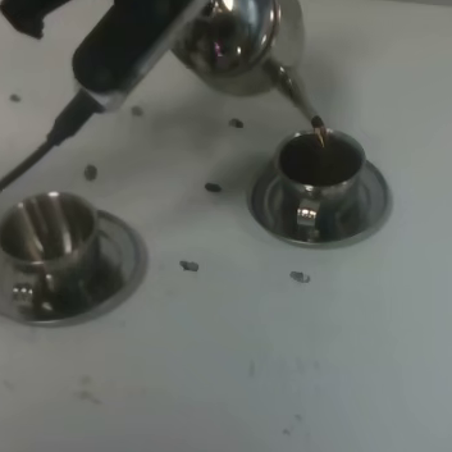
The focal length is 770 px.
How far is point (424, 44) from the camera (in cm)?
65.0
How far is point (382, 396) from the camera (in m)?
0.424
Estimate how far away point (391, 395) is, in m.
0.425
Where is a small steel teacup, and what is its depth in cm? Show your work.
Position in the image: (46, 234)
Edge pixels: (36, 195), (66, 301)
Size in pixels = √((66 - 36)² + (301 - 195)²) = 110 px
Physical size ≈ 6.8 cm
Distance from the camera = focal length × physical size / size in pixels = 770 × 6.8 / 110 = 47.6 cm
